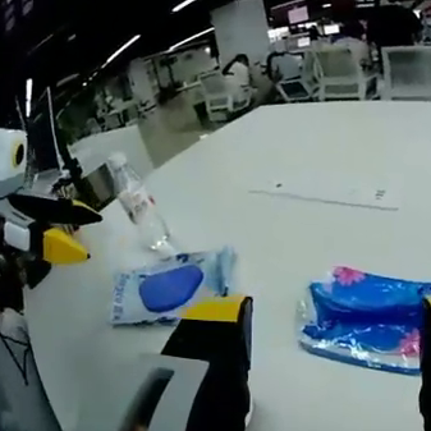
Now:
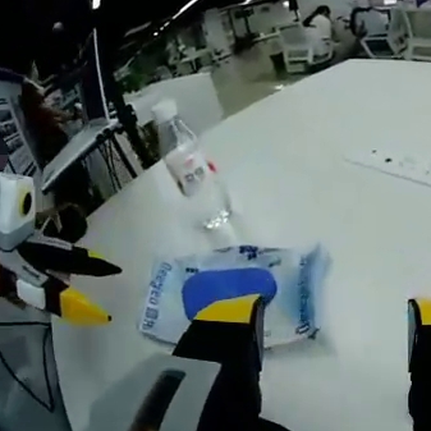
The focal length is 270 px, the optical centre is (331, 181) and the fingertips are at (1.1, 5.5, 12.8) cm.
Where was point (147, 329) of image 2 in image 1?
[116, 320]
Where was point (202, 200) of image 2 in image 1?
[147, 226]
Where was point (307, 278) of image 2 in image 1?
[220, 266]
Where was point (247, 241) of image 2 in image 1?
[181, 251]
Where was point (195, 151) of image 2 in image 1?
[140, 188]
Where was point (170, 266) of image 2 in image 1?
[128, 275]
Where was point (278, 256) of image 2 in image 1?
[202, 256]
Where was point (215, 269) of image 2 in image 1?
[159, 272]
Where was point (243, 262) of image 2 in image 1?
[179, 264]
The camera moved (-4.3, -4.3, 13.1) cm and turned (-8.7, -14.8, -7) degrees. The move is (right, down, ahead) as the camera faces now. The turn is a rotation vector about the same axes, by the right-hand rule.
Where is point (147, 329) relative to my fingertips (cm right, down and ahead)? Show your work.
Same point in image 1: (116, 320)
Lens distortion: significant, but it mostly cancels in the depth
With the camera's turn undone = (116, 320) rotated by (8.7, 14.8, 7) degrees = (210, 238)
Shift in y = 238 - 329 = -91 px
Pixels from centre = 238 - 181 = 57 px
Depth = (focal length * move down - pixels from centre * move ahead) / shift = (270 * (-4.3) - 57 * 13.1) / (-91) = (-1161 - 746.7) / (-91) = -1907.7 / (-91) = 21.0 cm
Right of the camera ~ -20.1 cm
Down from the camera ~ 16.1 cm
Offset = (right, down, depth) - fingertips = (-20.1, 16.1, 21.0) - (1.1, 5.5, 12.8) = (-21.2, 10.6, 8.2) cm
Between the fingers? no
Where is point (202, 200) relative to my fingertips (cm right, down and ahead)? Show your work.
Same point in image 1: (147, 226)
Lens distortion: too large to triangulate
Estimated depth ~ 30.6 cm
Right of the camera ~ -15.9 cm
Down from the camera ~ 2.3 cm
Offset = (right, down, depth) - fingertips = (-15.9, 2.3, 30.6) - (1.1, 5.5, 12.8) = (-17.0, -3.2, 17.8) cm
Between the fingers? no
